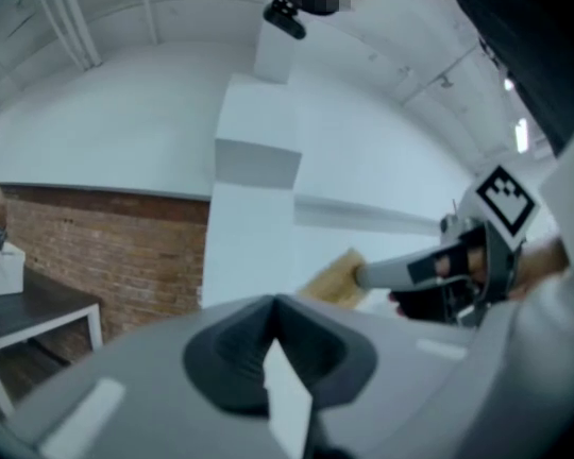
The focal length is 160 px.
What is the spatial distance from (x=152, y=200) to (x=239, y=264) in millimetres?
603

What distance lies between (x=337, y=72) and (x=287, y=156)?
4.507ft

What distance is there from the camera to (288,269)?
735 mm

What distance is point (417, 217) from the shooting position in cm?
121.1

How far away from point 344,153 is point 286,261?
79.7cm

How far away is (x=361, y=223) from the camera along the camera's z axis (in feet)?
3.633

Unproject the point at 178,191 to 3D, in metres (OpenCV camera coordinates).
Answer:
(-0.511, -0.172, 0.640)

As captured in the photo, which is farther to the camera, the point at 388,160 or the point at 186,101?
the point at 388,160

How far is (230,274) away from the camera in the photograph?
650 millimetres

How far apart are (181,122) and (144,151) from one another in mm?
258

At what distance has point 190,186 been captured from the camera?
0.663m

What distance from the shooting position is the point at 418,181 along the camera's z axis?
1.280m

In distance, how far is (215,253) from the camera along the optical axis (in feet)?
2.093

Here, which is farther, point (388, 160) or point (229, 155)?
point (388, 160)

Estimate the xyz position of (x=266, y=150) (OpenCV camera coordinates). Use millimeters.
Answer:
(-85, -338, 628)

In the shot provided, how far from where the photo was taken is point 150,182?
0.592 meters
